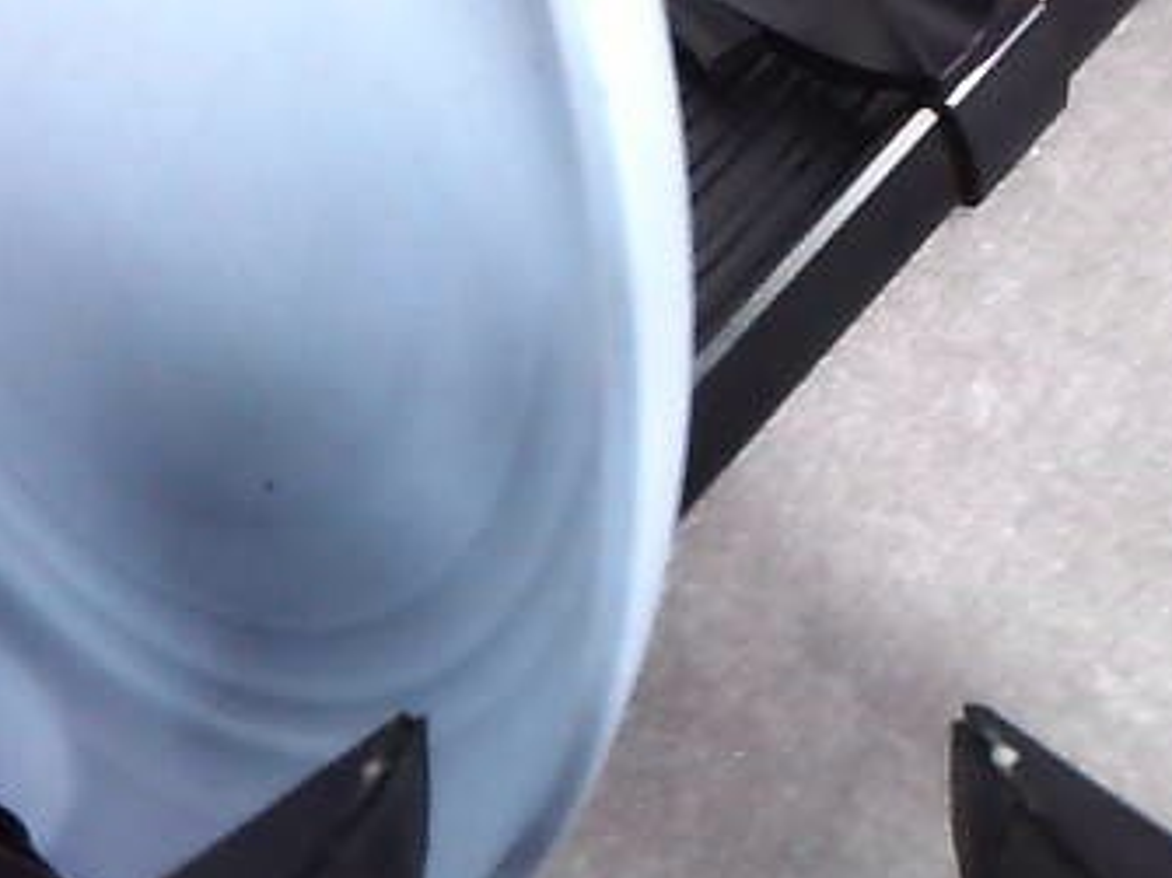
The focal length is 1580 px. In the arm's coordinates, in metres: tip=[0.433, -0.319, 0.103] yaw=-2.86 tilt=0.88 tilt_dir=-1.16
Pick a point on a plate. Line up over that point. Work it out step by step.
Plate: pixel (124, 180)
Going straight down, the gripper lands at: (689, 767)
Offset right in the image ≈ -0.049 m
Offset up in the image ≈ 0.053 m
Image right, in the arm's axes = (cos(yaw), sin(yaw)) = (cos(-2.86), sin(-2.86)) = (-0.961, -0.278)
Image up, in the arm's axes = (-sin(yaw), cos(yaw)) = (0.278, -0.961)
Move = offset right × image right + offset up × image up = -0.049 × (-0.961, -0.278) + 0.053 × (0.278, -0.961) = (0.062, -0.037) m
Target = tip + move = (0.433, -0.319) + (0.062, -0.037) = (0.495, -0.356) m
Distance to move = √(0.062² + (-0.037)²) = 0.072 m
Lined up before moving (within 0.02 m)? 0.072 ≥ 0.02, so no
